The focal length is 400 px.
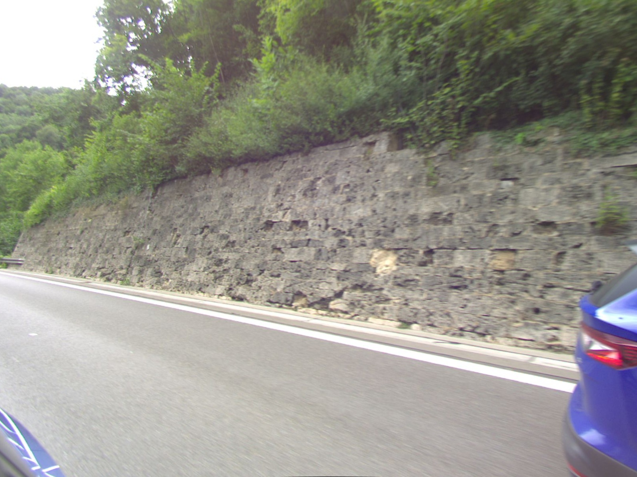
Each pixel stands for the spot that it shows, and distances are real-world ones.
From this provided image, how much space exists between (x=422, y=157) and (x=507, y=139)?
1.61m

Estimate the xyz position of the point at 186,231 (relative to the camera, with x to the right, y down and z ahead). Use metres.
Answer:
(-4.33, -0.23, 13.26)

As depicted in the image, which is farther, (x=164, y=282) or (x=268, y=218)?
(x=164, y=282)

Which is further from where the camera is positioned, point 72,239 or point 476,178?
point 72,239

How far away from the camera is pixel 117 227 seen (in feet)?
58.1

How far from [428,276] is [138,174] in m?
15.1

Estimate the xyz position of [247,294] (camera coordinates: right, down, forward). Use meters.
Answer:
(-1.76, 1.35, 9.93)

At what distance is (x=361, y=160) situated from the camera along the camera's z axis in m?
8.93

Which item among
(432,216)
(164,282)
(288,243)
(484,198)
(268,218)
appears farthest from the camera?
(164,282)

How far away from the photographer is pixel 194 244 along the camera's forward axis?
1260cm

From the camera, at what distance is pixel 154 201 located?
1608 centimetres

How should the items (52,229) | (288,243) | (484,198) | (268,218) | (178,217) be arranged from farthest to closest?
(52,229) > (178,217) > (268,218) > (288,243) > (484,198)

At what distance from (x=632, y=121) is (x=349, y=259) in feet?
16.9

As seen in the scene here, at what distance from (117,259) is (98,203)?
19.1ft

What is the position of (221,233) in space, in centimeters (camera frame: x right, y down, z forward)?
(-285, -14, 1180)

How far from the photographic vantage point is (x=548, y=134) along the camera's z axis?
626 cm

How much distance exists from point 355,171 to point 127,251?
431 inches

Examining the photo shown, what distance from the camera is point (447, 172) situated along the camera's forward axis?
725 cm

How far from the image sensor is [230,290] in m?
10.6

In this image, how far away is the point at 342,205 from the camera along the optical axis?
8.86m

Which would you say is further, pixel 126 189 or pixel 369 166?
pixel 126 189

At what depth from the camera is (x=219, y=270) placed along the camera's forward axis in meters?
11.1

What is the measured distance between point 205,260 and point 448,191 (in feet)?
24.6
